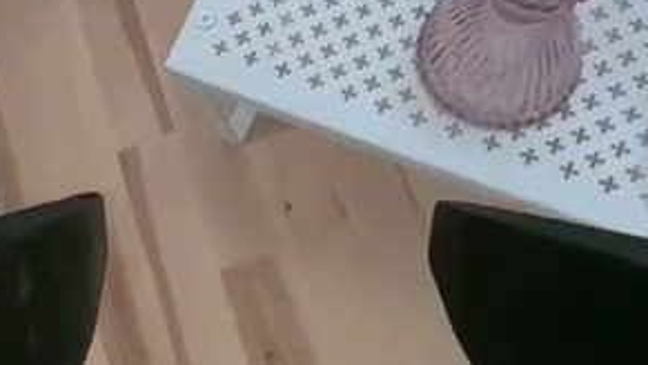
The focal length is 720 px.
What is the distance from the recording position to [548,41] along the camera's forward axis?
289mm

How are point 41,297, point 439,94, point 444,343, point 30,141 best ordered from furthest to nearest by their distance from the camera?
point 30,141 > point 444,343 > point 439,94 > point 41,297

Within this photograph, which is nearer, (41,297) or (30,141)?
(41,297)

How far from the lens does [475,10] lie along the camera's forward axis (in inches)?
11.48

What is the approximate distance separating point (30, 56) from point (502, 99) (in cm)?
35.9

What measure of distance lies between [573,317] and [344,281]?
386mm

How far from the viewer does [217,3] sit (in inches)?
13.56

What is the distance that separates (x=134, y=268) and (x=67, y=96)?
136mm

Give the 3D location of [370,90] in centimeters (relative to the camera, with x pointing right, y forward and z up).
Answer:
(2.0, 33.3, 4.2)

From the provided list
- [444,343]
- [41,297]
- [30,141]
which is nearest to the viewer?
[41,297]

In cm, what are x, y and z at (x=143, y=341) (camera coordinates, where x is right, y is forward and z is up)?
(-11.8, 46.8, -10.3)

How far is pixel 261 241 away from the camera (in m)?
0.477

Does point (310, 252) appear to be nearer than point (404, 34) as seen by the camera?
No

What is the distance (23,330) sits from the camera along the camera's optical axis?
0.245 feet

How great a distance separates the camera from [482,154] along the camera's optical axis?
32.5cm

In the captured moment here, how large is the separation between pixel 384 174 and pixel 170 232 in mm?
146

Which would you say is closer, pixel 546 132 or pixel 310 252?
pixel 546 132

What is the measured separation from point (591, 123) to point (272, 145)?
220 millimetres

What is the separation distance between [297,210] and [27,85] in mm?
220

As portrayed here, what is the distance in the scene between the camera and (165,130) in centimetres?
49.5

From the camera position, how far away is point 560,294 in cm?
8.9

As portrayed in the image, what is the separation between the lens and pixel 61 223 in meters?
0.086

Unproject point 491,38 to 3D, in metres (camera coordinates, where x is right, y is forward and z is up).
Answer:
(0.064, 0.291, 0.056)
